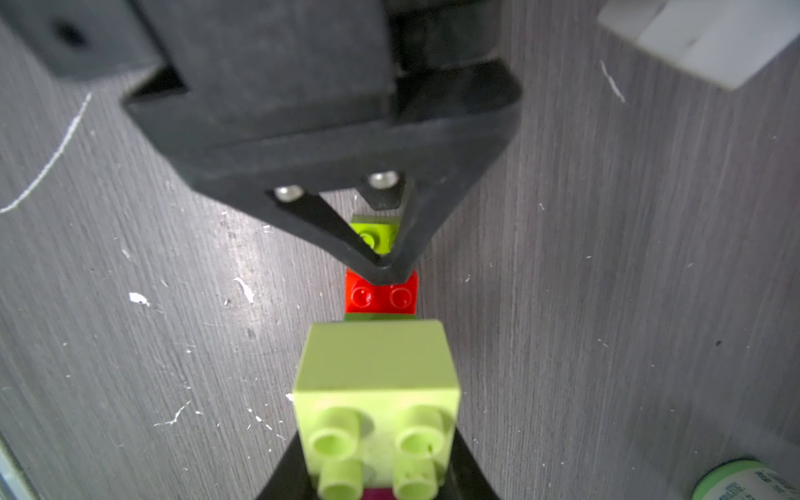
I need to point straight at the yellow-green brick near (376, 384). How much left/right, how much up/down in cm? 0.2 cm left, 3.8 cm up
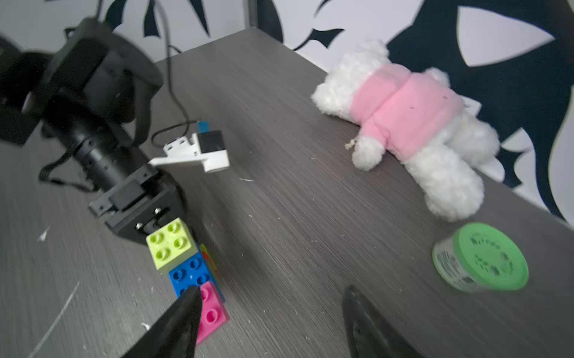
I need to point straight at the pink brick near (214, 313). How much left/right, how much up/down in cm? 4.9 cm left, 6.9 cm down
